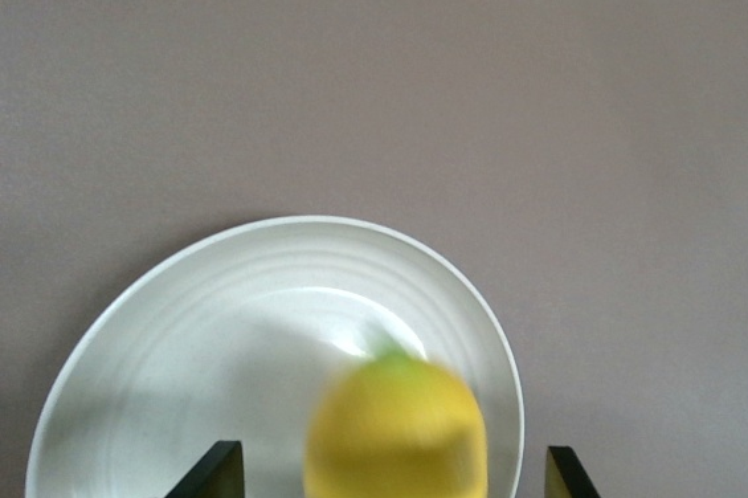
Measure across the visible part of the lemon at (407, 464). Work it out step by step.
Actual span ≈ 6.9 cm
Opposite edges: (303, 464), (487, 464)
Apparent span = 487 − 303 = 184 px
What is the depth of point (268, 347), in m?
0.221
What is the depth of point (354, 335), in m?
0.239
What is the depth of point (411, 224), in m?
0.258
